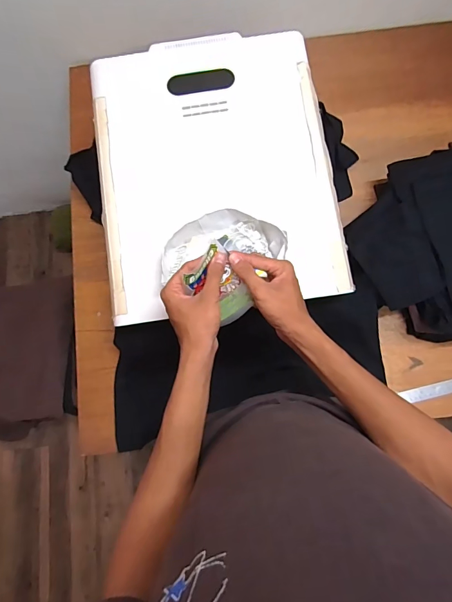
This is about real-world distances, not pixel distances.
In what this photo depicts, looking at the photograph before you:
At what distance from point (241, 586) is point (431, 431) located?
0.918 ft

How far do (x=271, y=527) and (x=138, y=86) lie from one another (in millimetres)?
712

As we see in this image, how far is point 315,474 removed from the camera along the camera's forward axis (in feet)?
0.97

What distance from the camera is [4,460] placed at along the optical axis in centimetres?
143.6

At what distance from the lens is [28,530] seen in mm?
1418

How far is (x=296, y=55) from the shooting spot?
668 mm

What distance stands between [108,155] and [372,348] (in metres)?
0.61

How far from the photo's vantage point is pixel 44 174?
1.87 metres

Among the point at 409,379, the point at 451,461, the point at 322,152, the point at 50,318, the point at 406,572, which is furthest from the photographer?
the point at 50,318

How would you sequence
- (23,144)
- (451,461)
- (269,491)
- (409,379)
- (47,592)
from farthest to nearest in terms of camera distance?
1. (23,144)
2. (47,592)
3. (409,379)
4. (451,461)
5. (269,491)

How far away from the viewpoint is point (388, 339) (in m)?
0.74

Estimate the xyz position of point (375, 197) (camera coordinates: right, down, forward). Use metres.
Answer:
(0.321, -0.222, 0.783)

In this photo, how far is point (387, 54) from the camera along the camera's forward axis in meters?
0.85

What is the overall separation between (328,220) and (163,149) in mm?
315

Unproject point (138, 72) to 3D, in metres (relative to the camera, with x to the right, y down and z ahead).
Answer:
(-0.160, -0.418, 0.668)

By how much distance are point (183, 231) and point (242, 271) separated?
179mm

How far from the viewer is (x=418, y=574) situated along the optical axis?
203 millimetres

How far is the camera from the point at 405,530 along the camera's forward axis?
23.0cm

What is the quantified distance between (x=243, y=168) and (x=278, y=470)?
0.51 m

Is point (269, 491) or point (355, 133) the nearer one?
point (269, 491)

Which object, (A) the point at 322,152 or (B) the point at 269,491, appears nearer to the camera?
(B) the point at 269,491

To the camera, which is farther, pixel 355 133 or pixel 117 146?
pixel 355 133

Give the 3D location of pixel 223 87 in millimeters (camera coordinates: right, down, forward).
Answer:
(-5, -389, 665)
